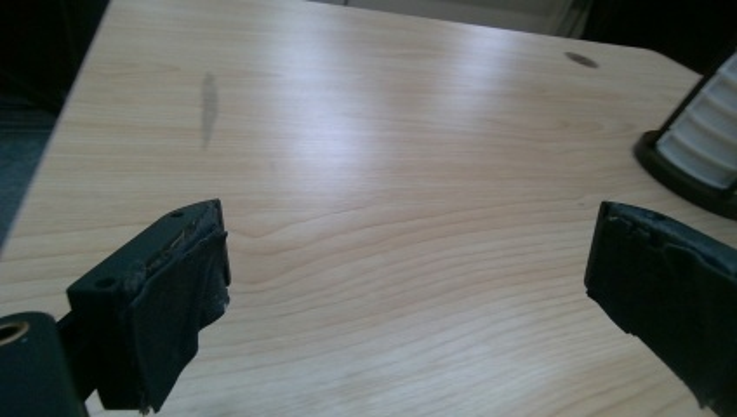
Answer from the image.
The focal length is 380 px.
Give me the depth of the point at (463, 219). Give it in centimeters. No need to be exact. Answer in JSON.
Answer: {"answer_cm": 21}
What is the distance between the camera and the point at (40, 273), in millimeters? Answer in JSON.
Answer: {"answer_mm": 139}
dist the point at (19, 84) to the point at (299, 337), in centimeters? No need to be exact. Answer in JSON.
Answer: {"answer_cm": 143}
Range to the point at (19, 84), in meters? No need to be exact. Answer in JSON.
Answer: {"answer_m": 1.09}
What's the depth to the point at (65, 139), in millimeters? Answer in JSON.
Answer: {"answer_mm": 192}
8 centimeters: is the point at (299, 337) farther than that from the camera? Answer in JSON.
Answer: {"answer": true}
